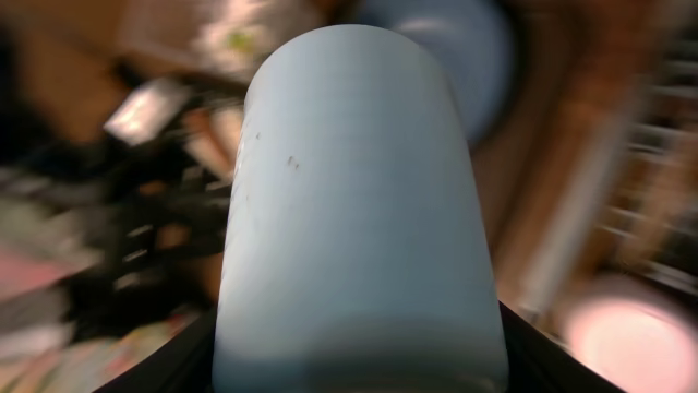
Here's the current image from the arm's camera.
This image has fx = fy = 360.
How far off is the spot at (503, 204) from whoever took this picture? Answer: Roughly 32.9 cm.
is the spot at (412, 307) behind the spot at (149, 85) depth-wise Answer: No.
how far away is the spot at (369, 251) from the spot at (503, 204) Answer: Roughly 29.6 cm.
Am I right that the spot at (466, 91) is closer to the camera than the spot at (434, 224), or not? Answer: No.
